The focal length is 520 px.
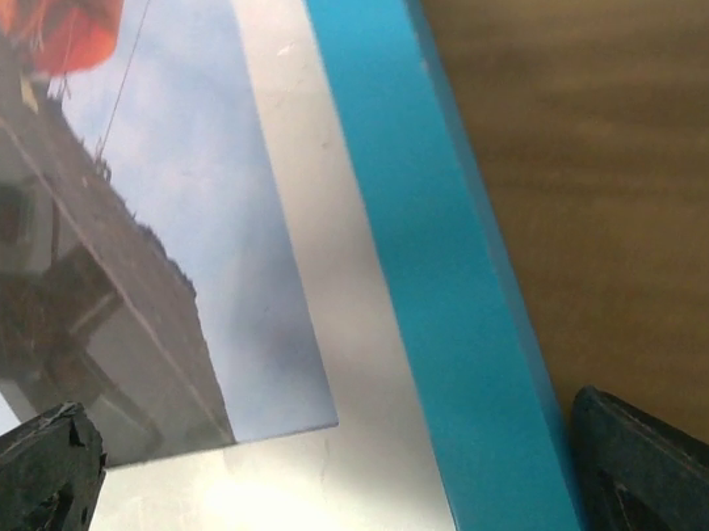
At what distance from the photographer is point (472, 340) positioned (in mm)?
97

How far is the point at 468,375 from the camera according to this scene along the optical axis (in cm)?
9.7

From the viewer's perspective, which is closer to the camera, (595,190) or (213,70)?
(595,190)

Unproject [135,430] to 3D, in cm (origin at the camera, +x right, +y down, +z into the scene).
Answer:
(-5.9, 4.5, 13.8)

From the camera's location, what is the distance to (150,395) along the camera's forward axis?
0.444 feet

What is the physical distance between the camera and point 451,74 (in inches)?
4.33

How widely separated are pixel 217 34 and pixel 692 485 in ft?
0.449

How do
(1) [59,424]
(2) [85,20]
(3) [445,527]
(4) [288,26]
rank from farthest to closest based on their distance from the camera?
(2) [85,20] → (4) [288,26] → (3) [445,527] → (1) [59,424]

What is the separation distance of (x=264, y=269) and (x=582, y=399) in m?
0.072

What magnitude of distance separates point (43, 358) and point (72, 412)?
85 millimetres

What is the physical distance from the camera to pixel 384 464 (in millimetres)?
108

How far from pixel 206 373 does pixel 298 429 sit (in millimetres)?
29

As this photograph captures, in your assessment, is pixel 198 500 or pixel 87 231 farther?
pixel 87 231

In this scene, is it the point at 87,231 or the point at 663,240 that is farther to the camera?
the point at 87,231

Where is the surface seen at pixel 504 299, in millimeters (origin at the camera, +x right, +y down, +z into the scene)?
(27, 6, 95)

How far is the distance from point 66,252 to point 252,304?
2.81 inches

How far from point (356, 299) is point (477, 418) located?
0.034 m

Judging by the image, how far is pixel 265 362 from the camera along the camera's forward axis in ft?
0.395

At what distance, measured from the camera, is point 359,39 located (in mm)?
106

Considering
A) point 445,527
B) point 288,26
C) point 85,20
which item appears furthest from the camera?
point 85,20

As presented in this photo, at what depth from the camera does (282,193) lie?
0.410ft

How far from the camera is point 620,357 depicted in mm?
96

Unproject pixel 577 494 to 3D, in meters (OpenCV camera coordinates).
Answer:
(0.039, 0.040, 0.091)
